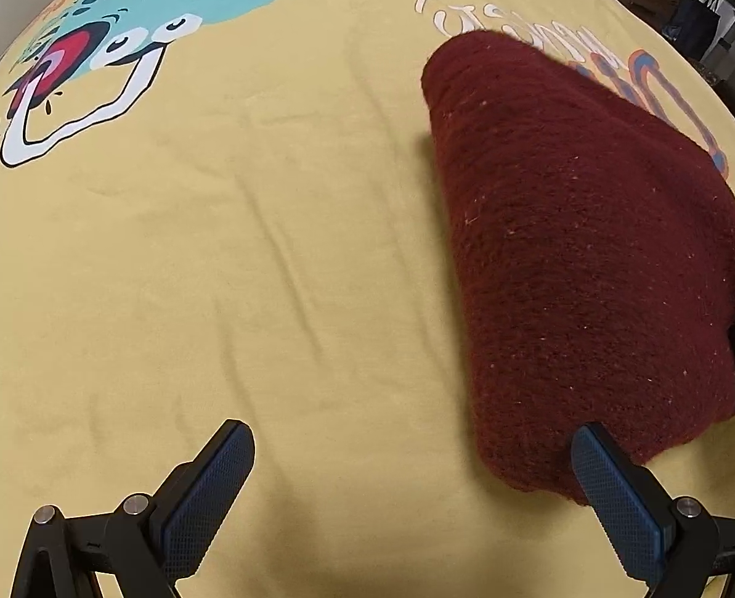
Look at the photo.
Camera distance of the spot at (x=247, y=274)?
About 215 millimeters.
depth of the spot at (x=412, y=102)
269 millimeters.
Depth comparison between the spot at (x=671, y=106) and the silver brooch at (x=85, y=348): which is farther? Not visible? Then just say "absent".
absent
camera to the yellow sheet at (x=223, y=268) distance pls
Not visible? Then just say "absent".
The camera is 216 millimeters from the yellow sheet at (x=223, y=268).
